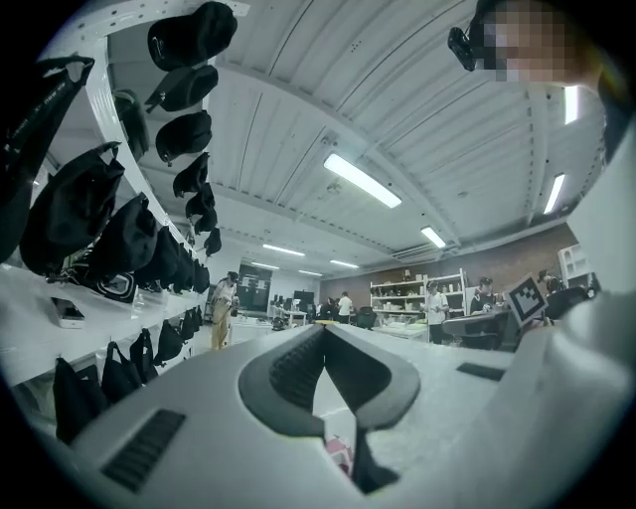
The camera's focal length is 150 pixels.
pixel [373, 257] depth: 497 centimetres
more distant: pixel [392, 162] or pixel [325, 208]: pixel [325, 208]
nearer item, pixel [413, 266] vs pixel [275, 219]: pixel [275, 219]
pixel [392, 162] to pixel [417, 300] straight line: 385 centimetres
